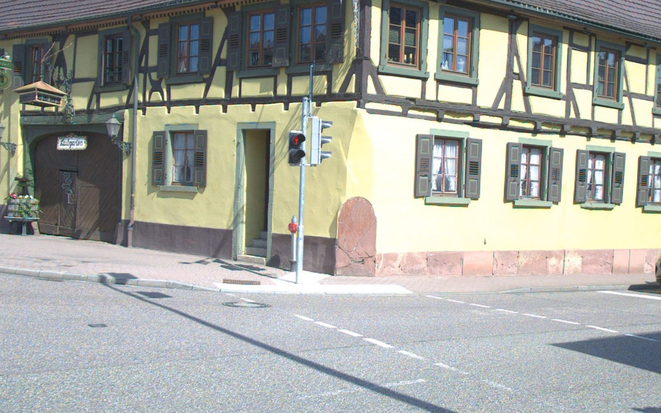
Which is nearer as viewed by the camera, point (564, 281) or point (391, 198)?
point (391, 198)

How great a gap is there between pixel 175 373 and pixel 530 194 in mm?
14027

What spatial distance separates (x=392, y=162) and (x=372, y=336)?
25.4 ft

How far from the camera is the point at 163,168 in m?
20.4

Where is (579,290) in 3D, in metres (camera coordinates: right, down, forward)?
(5.81, 1.87, 16.12)

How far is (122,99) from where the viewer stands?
790 inches

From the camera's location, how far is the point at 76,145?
841 inches

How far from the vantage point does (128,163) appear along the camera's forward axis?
72.2 ft

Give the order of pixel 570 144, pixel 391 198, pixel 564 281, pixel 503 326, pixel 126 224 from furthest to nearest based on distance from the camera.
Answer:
1. pixel 126 224
2. pixel 570 144
3. pixel 564 281
4. pixel 391 198
5. pixel 503 326

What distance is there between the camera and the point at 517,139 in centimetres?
1756

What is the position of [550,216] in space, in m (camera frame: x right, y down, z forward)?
(5.87, 0.26, 18.44)

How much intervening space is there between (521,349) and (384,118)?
852cm

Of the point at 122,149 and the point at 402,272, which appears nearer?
the point at 402,272

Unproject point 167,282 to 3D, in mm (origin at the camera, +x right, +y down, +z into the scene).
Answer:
(-3062, 1357, 13269)

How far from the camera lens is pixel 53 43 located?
23437mm

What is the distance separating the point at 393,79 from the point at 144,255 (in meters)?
7.49

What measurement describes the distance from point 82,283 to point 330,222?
18.0 ft

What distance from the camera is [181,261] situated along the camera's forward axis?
16566 mm

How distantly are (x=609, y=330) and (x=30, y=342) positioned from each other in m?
7.61

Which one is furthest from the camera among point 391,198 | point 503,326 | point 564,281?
point 564,281

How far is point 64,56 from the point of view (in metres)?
23.3

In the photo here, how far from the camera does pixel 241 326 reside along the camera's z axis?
8.93m

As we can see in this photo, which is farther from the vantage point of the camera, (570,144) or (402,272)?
(570,144)
